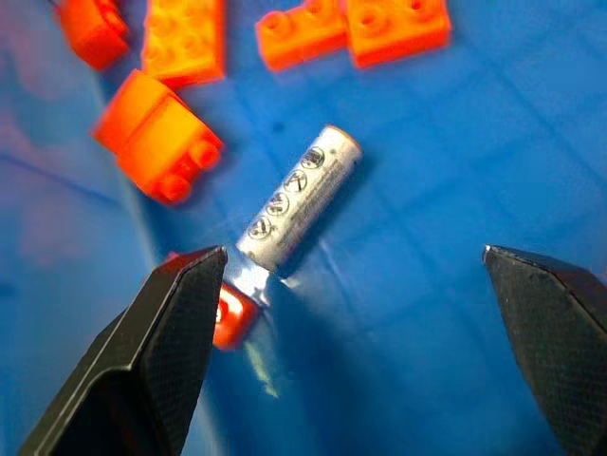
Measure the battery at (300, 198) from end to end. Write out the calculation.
Actual span: about 4.7 cm
Opposite edges: (254, 260), (348, 135)
Apparent span = sqrt((348 - 254)^2 + (260 - 135)^2) = 156 px
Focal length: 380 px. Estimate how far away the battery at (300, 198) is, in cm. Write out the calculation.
Distance = focal length * actual span / apparent span = 380 * 4.7 / 156 = 11.4 cm
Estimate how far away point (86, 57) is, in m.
0.16
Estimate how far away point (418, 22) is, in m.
0.12
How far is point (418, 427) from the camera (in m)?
0.10
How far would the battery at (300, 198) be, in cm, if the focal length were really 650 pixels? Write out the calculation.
Distance = focal length * actual span / apparent span = 650 * 4.7 / 156 = 19.6 cm
